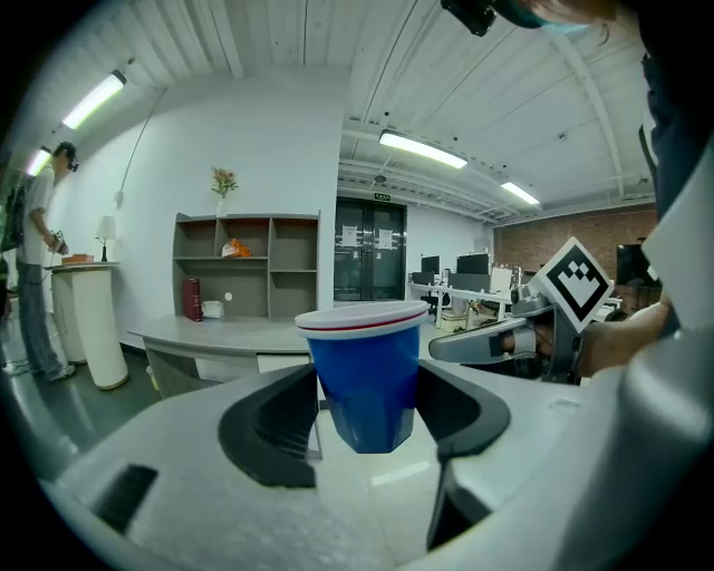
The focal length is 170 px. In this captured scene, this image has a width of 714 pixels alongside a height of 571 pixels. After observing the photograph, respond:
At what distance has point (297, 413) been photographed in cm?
6.2

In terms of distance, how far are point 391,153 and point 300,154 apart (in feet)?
6.555

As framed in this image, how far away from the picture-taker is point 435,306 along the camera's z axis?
3.195 metres

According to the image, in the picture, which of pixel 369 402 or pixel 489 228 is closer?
pixel 369 402

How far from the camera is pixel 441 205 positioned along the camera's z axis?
3.663 meters

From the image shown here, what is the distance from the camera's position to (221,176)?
2.177 ft

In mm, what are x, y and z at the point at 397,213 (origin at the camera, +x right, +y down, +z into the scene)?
(892, -1643, 3749)

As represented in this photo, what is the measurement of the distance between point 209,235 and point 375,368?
4.007ft

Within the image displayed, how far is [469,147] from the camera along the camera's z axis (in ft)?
6.045

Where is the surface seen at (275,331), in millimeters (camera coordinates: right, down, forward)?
(-389, 224, 711)

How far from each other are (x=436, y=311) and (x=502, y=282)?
1.548 meters

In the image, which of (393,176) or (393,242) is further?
(393,242)

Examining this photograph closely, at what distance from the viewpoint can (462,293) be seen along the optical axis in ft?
7.055

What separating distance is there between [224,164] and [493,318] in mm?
4309

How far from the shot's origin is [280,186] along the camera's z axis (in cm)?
89.0

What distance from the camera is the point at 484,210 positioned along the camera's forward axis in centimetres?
361.0

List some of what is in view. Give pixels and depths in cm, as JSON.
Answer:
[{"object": "cup", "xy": [367, 376], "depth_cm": 6.2}, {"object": "shelf", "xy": [247, 265], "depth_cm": 88.1}]

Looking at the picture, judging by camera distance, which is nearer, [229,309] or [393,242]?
[229,309]
